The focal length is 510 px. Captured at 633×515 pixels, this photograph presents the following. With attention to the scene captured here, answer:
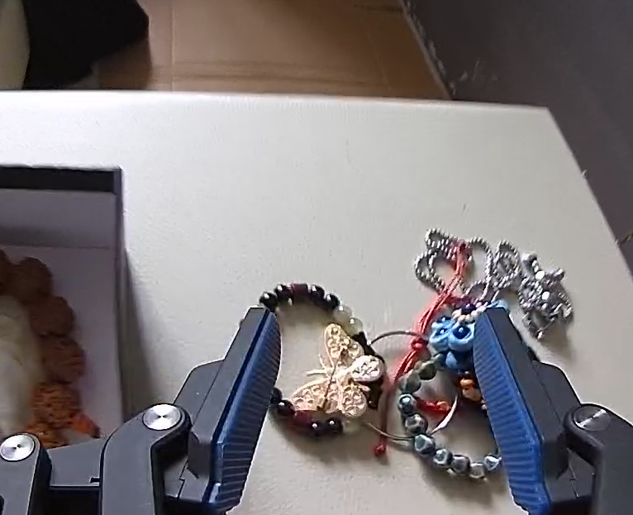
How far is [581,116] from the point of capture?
665 millimetres

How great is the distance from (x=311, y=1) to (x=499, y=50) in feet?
1.438

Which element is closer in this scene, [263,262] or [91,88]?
[263,262]

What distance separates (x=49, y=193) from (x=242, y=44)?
823 millimetres

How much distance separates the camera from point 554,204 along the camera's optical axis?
0.945 ft

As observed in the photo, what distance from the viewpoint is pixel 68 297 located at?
185 millimetres

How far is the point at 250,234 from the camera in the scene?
22.9 cm

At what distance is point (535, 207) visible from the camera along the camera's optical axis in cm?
28.3

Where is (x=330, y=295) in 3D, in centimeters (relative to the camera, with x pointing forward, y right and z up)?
(22.1, 0.6, -1.7)

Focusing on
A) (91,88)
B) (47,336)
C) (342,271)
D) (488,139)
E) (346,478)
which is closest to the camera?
(47,336)

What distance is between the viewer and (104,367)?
179mm

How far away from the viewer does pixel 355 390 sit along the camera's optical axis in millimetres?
201

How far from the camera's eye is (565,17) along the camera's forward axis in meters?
0.656

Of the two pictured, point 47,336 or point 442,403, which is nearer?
point 47,336

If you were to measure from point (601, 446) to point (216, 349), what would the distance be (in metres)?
0.158

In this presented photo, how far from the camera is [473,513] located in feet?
0.635

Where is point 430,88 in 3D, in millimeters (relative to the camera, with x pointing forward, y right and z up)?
(975, 231, 341)

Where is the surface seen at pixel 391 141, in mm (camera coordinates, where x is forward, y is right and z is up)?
(277, 42, 65)

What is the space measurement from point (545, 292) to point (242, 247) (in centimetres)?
15.9

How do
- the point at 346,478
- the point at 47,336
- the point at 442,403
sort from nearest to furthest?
1. the point at 47,336
2. the point at 346,478
3. the point at 442,403

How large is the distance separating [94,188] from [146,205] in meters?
0.058

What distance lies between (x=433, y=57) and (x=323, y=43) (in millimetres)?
247

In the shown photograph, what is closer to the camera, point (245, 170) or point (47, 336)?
point (47, 336)
